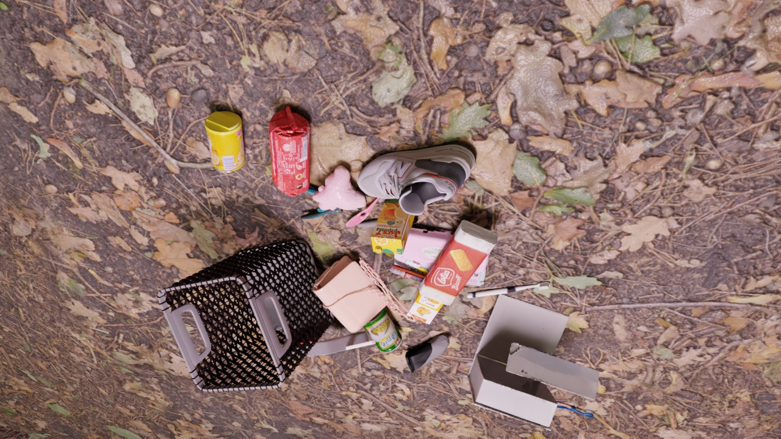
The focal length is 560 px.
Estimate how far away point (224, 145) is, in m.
1.045
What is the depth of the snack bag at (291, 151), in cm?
105.3
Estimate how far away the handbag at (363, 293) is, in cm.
122.4
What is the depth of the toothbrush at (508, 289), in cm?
121.2
